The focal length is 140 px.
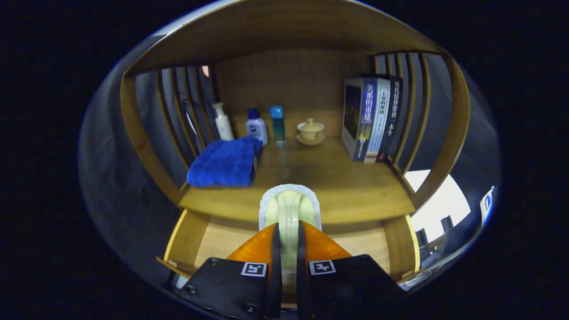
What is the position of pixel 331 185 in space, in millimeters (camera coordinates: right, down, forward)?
(92, 59, 296)

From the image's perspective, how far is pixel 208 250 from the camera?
256 mm

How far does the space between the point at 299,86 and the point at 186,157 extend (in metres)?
0.423

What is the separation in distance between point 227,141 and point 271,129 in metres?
0.168

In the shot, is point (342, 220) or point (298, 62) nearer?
point (342, 220)

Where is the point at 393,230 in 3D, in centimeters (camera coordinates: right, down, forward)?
(24.9, 18.9, 22.8)

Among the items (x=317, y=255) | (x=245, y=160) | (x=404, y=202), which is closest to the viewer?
(x=317, y=255)

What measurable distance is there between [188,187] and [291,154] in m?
0.318

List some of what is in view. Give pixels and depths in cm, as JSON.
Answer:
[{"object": "blue tube", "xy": [278, 125], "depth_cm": 44.1}, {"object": "pale handled scrubber", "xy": [289, 200], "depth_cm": 14.9}, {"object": "folded blue towel", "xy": [226, 163], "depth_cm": 31.2}, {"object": "saucer", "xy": [315, 142], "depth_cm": 43.6}, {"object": "blue-capped white bottle", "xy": [256, 126], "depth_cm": 44.5}, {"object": "open drawer", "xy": [213, 242], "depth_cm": 28.1}]

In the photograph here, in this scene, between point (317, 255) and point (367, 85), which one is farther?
point (367, 85)

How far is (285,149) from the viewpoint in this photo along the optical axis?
0.452 m

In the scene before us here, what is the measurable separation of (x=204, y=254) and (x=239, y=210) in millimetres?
210

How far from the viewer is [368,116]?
0.264 metres

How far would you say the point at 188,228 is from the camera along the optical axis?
0.821 feet

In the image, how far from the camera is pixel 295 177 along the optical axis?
333 millimetres

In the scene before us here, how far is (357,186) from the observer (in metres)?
0.279

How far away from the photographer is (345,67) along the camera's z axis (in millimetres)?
328

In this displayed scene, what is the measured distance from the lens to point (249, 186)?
1.020ft
